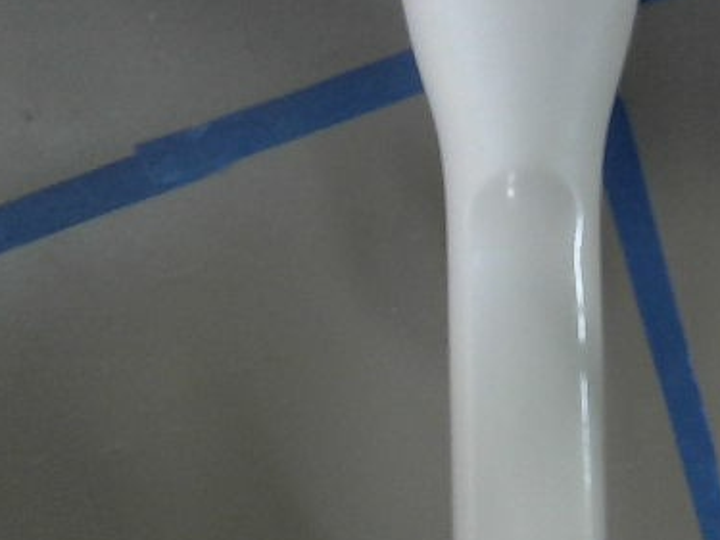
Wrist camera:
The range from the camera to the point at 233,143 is 20.2cm.
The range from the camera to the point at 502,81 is 13.5cm.
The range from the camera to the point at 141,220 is 20.7cm.
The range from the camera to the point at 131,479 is 22.8cm.
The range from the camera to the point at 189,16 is 19.3cm.
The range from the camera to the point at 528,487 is 13.0cm.
